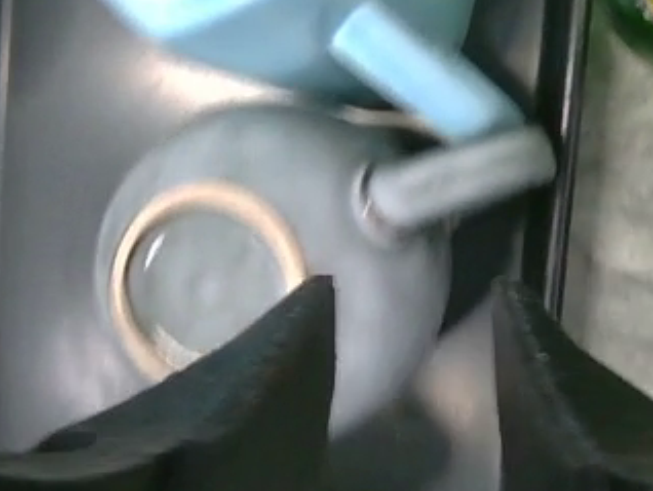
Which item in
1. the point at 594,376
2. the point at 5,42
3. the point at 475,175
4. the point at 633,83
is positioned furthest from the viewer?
the point at 5,42

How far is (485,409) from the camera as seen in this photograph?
269mm

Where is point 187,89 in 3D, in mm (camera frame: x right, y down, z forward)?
(-49, -57, 300)

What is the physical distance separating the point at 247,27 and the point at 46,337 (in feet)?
0.661

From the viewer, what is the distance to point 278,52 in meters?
0.187

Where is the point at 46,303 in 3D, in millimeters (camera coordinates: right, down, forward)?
(-108, 22, 333)

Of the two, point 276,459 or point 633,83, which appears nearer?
point 276,459

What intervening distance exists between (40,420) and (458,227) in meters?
0.188

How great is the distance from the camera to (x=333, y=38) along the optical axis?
18.6 centimetres

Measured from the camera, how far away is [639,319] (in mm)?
247

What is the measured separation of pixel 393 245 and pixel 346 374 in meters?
0.034

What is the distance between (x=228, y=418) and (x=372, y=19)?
0.405 feet

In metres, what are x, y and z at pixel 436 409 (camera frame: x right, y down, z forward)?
(0.038, 0.056, 0.276)

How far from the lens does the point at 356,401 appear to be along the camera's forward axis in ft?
0.676

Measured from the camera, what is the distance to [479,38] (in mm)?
256

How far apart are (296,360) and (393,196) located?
0.088 m

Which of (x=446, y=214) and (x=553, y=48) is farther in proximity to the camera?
(x=553, y=48)

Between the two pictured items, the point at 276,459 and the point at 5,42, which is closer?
the point at 276,459

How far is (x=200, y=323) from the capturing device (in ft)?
0.673

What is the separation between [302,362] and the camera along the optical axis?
0.395 ft

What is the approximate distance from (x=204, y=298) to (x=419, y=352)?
0.185ft

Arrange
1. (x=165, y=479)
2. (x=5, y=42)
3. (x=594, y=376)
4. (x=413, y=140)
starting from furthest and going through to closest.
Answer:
1. (x=5, y=42)
2. (x=413, y=140)
3. (x=594, y=376)
4. (x=165, y=479)

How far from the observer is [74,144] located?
1.052 ft
